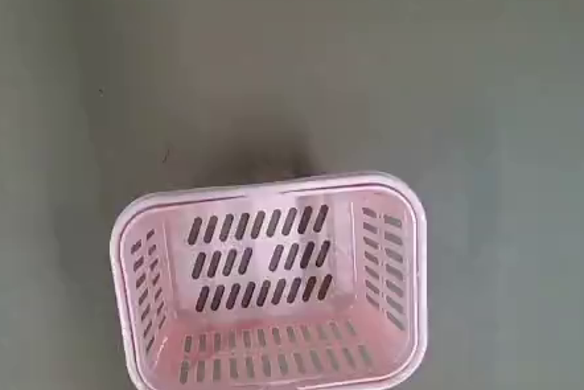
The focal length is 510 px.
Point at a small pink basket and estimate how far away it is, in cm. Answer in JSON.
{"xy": [278, 291], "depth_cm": 61.3}
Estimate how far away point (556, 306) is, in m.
0.61
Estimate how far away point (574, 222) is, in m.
0.59
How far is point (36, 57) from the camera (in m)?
0.56
